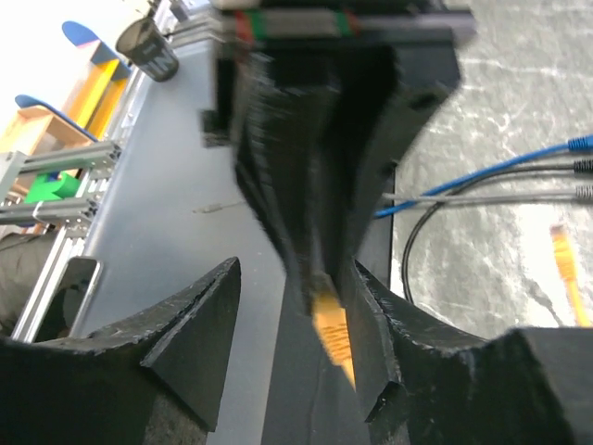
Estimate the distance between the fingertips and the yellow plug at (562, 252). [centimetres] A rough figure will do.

Approx. 31 cm

